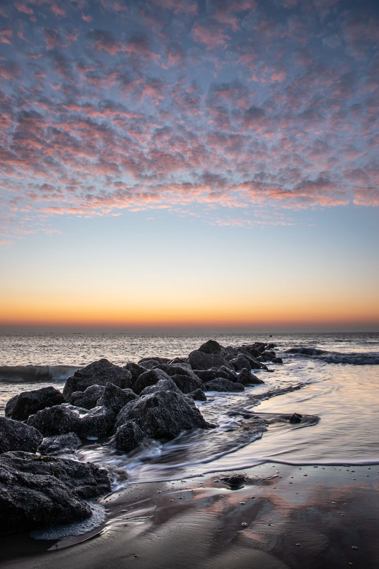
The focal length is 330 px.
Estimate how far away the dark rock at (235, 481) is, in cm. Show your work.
Opposite edges: (223, 483), (246, 478)
Real span: about 26.7 cm
Apparent span = sqrt((246 - 223)^2 + (483 - 478)^2) = 24 px
Distance = focal length * real span / apparent span = 330 * 26.7 / 24 = 367.1 cm
